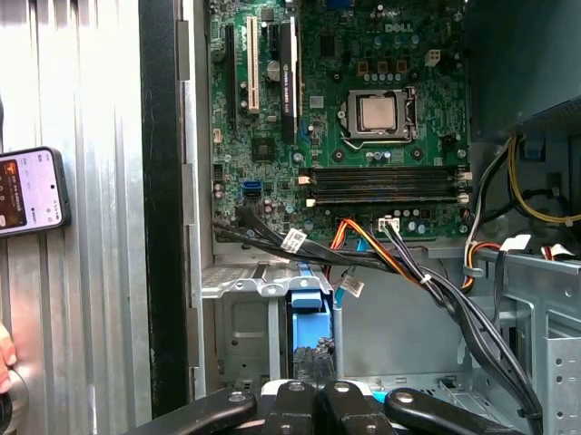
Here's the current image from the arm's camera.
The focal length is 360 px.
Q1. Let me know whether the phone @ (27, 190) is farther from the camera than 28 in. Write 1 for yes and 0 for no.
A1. 0

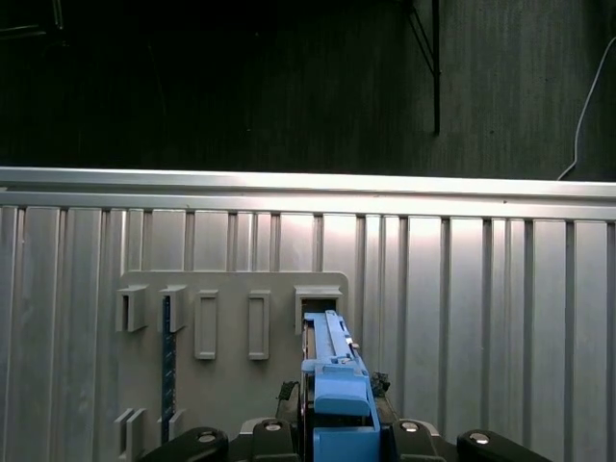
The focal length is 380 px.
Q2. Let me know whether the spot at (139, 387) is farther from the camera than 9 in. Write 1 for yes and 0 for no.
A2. 1

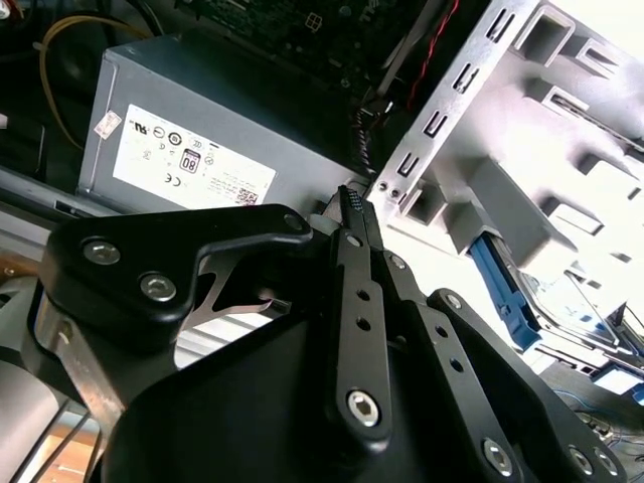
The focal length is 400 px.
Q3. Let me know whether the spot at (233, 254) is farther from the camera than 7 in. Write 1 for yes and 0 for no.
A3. 0

